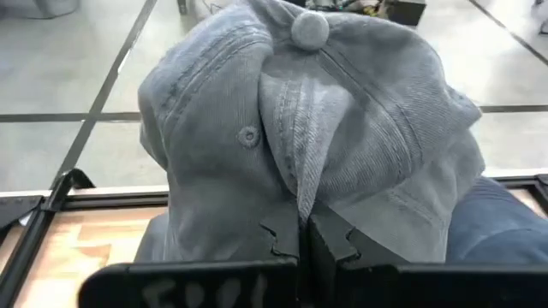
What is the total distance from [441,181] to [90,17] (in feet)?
10.779

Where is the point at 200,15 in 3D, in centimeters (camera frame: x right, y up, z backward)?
(-74.4, 139.2, -271.4)

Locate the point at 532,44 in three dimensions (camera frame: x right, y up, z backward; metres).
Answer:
(2.449, 1.082, -2.632)

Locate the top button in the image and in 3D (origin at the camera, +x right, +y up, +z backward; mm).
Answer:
(309, 31), at (14, 52, -114)

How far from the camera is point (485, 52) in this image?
8.169 feet

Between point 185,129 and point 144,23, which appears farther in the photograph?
point 144,23

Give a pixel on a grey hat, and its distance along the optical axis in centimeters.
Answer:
[282, 120], 10.2 centimeters

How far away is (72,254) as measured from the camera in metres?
0.405

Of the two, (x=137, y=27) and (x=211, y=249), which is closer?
(x=211, y=249)

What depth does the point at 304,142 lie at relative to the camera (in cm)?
9.8

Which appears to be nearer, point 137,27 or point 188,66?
point 188,66

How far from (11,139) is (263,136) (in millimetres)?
2175

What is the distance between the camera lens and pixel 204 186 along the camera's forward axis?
11.5 cm

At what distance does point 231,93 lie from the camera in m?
0.106

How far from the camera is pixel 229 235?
111mm

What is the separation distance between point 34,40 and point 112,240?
2741mm

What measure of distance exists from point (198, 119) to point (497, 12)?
163.80 inches

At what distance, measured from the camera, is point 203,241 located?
113 mm

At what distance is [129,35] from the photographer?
240.7 cm
